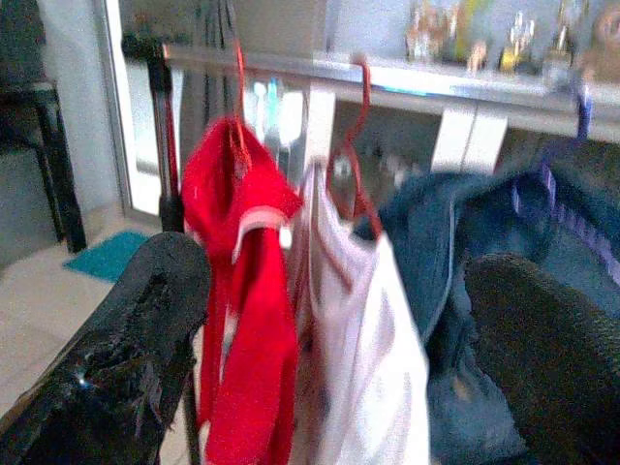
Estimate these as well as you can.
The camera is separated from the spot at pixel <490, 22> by 38.9 inches.
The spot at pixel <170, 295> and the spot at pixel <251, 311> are 9.5 inches apart.
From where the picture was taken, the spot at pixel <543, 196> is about 12.9 inches away.
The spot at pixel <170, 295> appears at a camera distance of 3.1 inches.
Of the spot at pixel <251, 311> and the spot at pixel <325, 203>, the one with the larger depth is the spot at pixel <325, 203>.
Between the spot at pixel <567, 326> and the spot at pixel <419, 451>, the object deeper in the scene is the spot at pixel <419, 451>.
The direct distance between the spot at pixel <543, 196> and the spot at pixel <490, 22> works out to 34.0 inches.
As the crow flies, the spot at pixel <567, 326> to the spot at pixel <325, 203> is 13.6 inches.
